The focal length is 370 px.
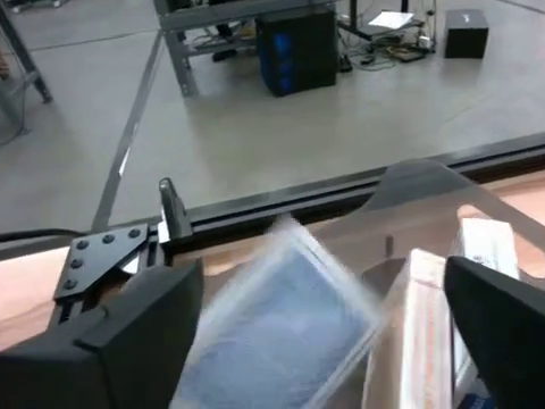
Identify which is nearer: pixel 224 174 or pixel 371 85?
pixel 224 174

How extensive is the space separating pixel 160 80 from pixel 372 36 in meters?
1.67

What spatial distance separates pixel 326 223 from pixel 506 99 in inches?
92.76

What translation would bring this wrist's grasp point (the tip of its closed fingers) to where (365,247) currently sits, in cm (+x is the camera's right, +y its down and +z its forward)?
(5.4, 1.2, 16.7)

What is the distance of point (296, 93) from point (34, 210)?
5.384 feet

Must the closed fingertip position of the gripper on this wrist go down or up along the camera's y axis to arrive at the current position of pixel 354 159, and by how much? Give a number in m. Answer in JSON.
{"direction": "up", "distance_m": 0.245}

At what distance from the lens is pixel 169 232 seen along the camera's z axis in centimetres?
28.4

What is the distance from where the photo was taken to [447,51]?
105.19 inches

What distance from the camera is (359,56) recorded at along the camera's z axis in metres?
2.85

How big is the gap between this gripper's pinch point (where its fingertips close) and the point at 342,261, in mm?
165

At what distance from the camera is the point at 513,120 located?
1923mm

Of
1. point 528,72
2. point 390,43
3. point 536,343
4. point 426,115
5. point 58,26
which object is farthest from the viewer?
point 58,26

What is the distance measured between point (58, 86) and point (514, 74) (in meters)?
3.41

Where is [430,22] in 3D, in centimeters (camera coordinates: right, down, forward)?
(133.7, -153.7, 302.7)

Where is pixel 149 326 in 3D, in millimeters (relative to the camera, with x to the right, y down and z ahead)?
(-25, 25, 76)

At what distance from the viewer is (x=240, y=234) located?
11.94 inches

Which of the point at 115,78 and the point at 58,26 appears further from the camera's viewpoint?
the point at 58,26

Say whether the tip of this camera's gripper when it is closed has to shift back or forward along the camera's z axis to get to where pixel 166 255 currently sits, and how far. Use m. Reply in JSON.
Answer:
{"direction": "forward", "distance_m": 0.176}

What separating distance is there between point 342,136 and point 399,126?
33.0 cm

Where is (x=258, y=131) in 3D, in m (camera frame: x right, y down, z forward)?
(-0.079, -0.423, 2.150)

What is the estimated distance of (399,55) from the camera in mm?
2762

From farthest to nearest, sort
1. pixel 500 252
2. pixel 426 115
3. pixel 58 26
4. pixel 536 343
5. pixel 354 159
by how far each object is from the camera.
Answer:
pixel 58 26 > pixel 426 115 > pixel 354 159 > pixel 500 252 > pixel 536 343

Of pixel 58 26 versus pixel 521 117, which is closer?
pixel 521 117

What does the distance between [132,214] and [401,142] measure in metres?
1.38

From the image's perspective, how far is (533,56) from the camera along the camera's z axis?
2.54m

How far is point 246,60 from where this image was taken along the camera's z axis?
3.00 m

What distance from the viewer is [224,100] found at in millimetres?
2495
